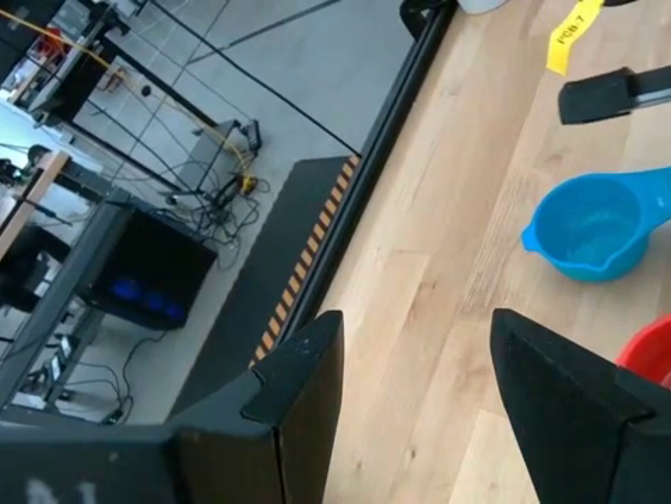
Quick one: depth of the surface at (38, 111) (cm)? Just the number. 247.3
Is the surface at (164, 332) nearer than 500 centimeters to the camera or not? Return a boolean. True
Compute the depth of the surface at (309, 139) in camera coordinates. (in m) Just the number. 2.509
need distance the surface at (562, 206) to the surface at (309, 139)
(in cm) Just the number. 229.2
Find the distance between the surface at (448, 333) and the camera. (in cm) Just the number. 36.5
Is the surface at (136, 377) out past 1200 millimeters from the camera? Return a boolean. True
